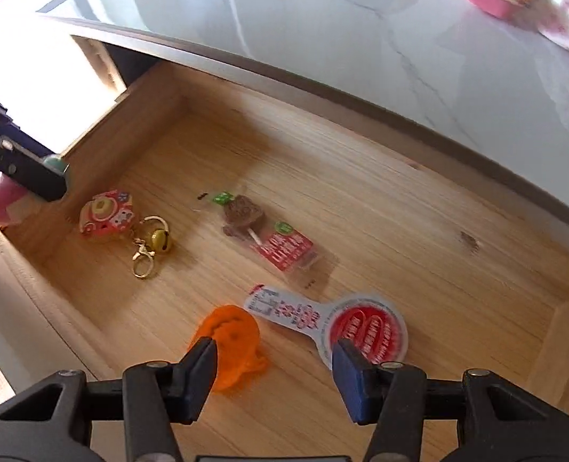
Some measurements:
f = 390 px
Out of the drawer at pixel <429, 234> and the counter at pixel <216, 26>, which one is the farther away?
The drawer
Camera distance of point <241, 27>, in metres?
0.202 metres
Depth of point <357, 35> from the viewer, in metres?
0.185 metres
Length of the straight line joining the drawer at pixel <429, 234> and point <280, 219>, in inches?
4.6 inches
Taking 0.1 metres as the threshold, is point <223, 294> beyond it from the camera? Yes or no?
Yes
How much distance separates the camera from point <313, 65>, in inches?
6.9 inches
